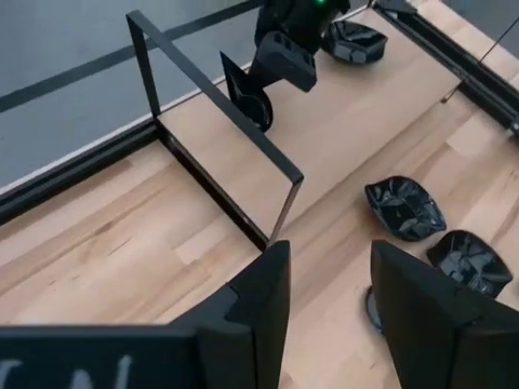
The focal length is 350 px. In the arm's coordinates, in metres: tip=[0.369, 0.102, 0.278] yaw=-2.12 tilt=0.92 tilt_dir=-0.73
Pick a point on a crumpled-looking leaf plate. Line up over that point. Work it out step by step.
Crumpled-looking leaf plate: at (404, 208)
Where the gripper would land: (246, 364)
Error right in the picture ≈ 0.175 m
Error up in the picture ≈ 0.175 m
Picture right, in the arm's axes = (cos(yaw), sin(yaw)) = (cos(-2.12), sin(-2.12)) = (-0.522, -0.853)
Picture up, in the arm's axes = (-sin(yaw), cos(yaw)) = (0.853, -0.522)
Move = error right × picture right + error up × picture up = 0.175 × (-0.522, -0.853) + 0.175 × (0.853, -0.522) = (0.058, -0.241) m
Target = tip + move = (0.369, 0.102) + (0.058, -0.241) = (0.427, -0.139) m
Distance to move = √(0.058² + (-0.241)²) = 0.248 m
Lined up to begin with (within 0.02 m)? 0.248 ≥ 0.02, so no
